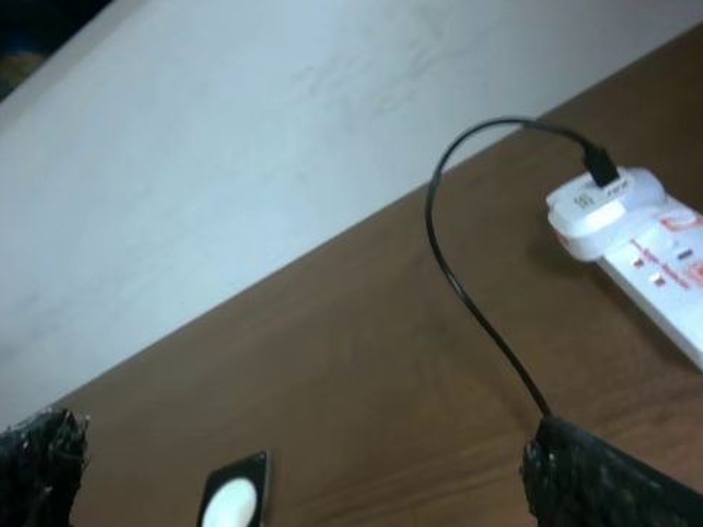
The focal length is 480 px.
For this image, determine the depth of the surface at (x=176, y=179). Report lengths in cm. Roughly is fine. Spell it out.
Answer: sixty-one centimetres
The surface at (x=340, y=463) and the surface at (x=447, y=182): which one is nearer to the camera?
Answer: the surface at (x=340, y=463)
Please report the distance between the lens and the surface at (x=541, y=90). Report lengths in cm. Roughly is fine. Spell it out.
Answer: sixty centimetres
